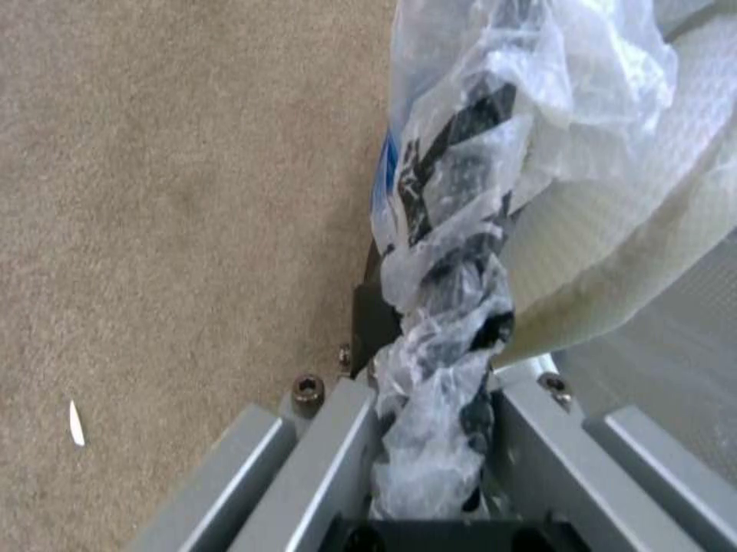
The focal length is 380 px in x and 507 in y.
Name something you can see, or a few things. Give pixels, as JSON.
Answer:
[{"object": "crumpled clear plastic liner", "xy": [445, 368]}]

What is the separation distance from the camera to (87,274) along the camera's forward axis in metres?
0.306

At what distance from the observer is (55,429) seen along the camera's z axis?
29.3 centimetres

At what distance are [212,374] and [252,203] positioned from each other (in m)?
0.123

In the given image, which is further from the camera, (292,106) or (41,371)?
(292,106)

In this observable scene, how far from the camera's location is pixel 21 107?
0.983 ft

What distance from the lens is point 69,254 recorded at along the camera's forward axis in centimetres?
30.3

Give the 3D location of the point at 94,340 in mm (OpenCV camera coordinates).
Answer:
(-227, 39, 304)

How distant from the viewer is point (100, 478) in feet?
0.983

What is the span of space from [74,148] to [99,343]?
4.91 inches

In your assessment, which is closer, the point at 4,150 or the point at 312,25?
the point at 4,150

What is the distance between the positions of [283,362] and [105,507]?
0.166m

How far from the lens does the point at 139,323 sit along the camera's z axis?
315 millimetres

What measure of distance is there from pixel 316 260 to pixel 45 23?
272mm

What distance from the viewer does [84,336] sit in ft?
0.993

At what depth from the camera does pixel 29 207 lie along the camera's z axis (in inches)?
11.70

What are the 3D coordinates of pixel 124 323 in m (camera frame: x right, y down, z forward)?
(-0.206, 0.029, 0.312)
